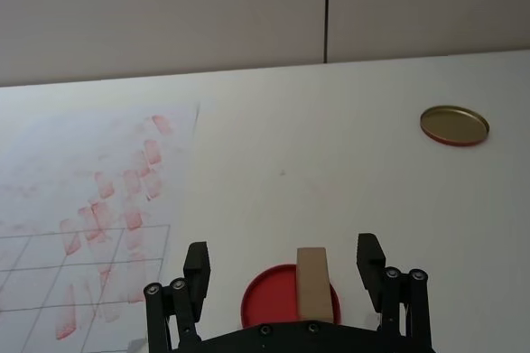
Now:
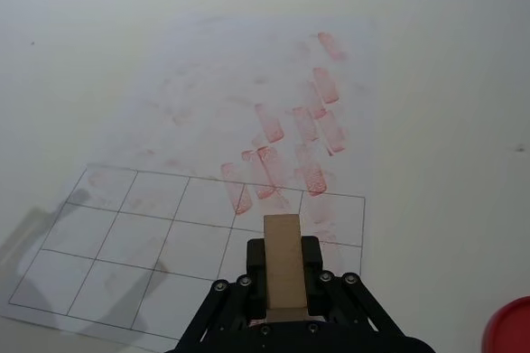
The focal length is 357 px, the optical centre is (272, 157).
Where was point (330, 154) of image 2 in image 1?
[149, 200]
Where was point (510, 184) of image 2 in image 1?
[273, 198]
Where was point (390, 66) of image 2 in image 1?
[201, 132]
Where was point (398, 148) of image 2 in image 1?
[199, 187]
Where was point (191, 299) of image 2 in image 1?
[18, 326]
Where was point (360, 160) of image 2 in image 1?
[170, 200]
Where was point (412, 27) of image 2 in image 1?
[221, 103]
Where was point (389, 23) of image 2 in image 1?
[205, 102]
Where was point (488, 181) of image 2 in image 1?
[259, 198]
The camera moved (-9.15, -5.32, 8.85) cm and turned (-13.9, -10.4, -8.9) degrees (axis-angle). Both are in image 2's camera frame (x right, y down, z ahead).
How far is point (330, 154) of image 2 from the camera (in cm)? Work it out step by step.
Match in image 1: (149, 200)
Lens distortion: small
Without the rotation = (149, 200) rotated by (13.9, 10.4, 8.9) degrees = (219, 99)
Parallax in x = 219 − 330 = -111 px
Pixels from centre = 219 − 272 = -53 px
Depth = (focal length × move right − pixels from centre × move ahead) ÷ parallax = (357 × (-9.15) − (-53) × 8.85) ÷ (-111) = (-3266.55 − (-469.05)) ÷ (-111) = -2797.5 ÷ (-111) = 25.2 cm
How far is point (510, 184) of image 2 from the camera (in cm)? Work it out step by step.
Match in image 1: (273, 198)
Lens distortion: small
Without the rotation = (273, 198) rotated by (13.9, 10.4, 8.9) degrees = (339, 116)
Parallax in x = 339 − 510 = -171 px
Pixels from centre = 339 − 272 = 67 px
Depth = (focal length × move right − pixels from centre × move ahead) ÷ parallax = (357 × (-9.15) − 67 × 8.85) ÷ (-171) = (-3266.55 − 592.95) ÷ (-171) = -3859.5 ÷ (-171) = 22.6 cm
